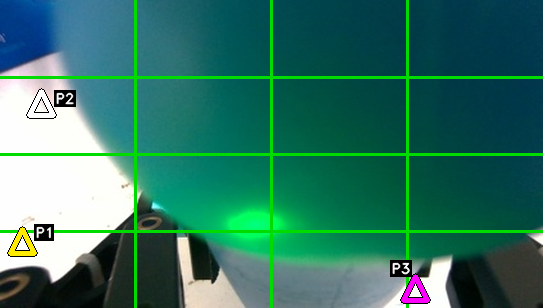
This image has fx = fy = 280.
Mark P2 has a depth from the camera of 25 centimetres.
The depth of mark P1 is 18 centimetres.
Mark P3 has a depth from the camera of 15 centimetres.
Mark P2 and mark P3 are 33 centimetres apart.
